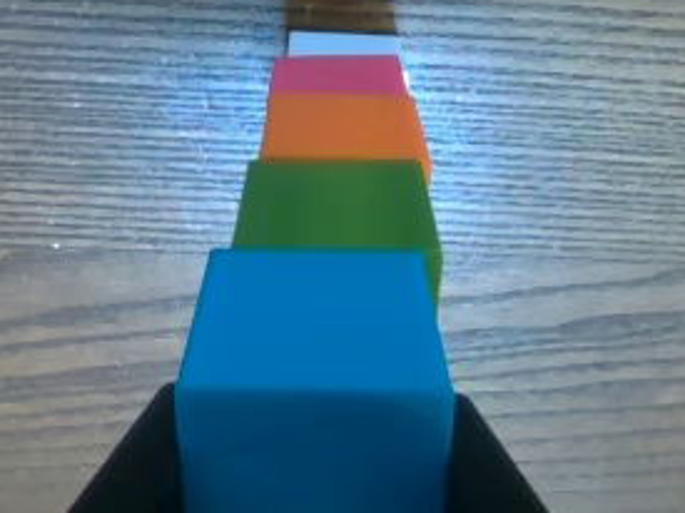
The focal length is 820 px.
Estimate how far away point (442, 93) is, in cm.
19.7
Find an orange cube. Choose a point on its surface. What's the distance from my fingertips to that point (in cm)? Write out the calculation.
Where the fingertips would meet: pixel (312, 433), depth ≈ 9.9 cm
Orange cube: pixel (322, 125), depth ≈ 13.0 cm
Ahead = object depth - fingertip depth = 13.0 - 9.9 = 3.1 cm
Right of the fingertips ≈ 0.2 cm
Down from the fingertips ≈ -4.0 cm
Total distance = √(ahead² + right² + down²) = √(3.1² + 0.2² + (-4.0)²) = 5.1 cm
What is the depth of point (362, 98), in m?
0.141
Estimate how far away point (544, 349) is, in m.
0.231
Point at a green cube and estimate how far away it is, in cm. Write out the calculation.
Pixel: (317, 202)
Edge pixels: (245, 185), (434, 230)
Size in the image = √((434 - 245)² + (230 - 185)²) = 194 px
Physical size ≈ 2.7 cm
Depth = focal length × physical size / size in the image = 820 × 2.7 / 194 = 11.4 cm
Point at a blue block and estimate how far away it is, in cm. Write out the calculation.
Pixel: (317, 382)
Edge pixels: (178, 415), (452, 415)
Size in the image = 452 - 178 = 274 px
Physical size ≈ 2.6 cm
Depth = focal length × physical size / size in the image = 820 × 2.6 / 274 = 7.8 cm
